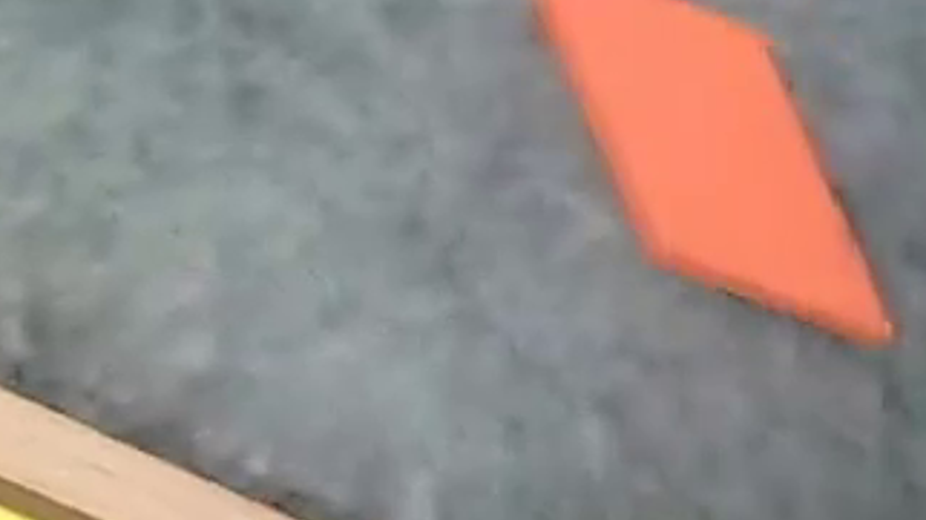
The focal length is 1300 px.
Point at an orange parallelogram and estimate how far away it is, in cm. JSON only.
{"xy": [706, 147], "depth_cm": 18.6}
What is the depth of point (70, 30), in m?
0.19
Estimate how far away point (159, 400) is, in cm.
18.5
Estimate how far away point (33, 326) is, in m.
0.18
